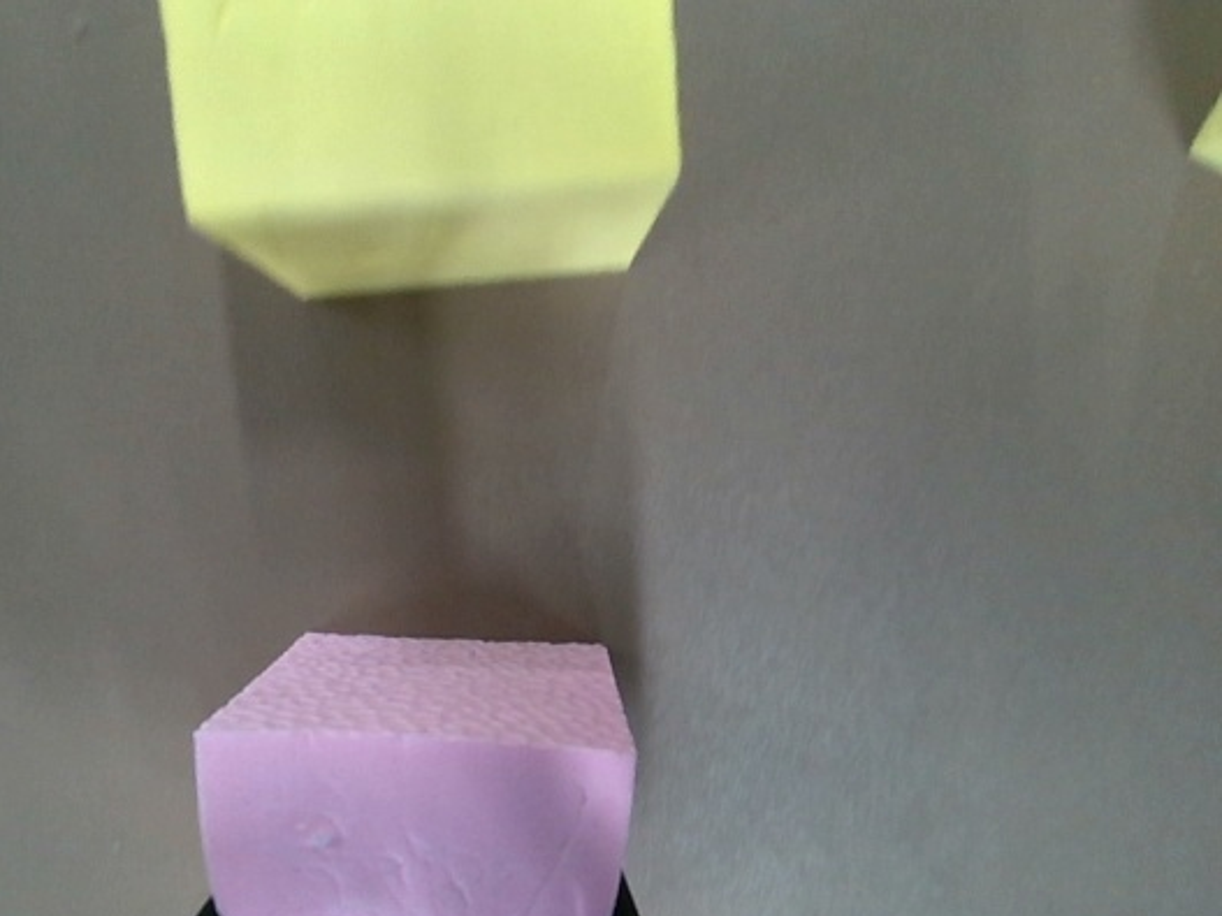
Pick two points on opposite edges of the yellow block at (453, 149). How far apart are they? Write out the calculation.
True size ≈ 6.1 cm
Opposite edges: (177, 149), (680, 149)
Size in the image = 680 − 177 = 503 px
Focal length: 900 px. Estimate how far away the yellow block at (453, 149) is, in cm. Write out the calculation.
Depth = focal length × true size / size in the image = 900 × 6.1 / 503 = 10.9 cm
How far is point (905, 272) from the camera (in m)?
0.162
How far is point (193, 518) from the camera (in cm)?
17.4
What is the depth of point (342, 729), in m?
0.121
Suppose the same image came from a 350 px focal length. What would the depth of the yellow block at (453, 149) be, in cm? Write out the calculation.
Depth = focal length × true size / size in the image = 350 × 6.1 / 503 = 4.2 cm
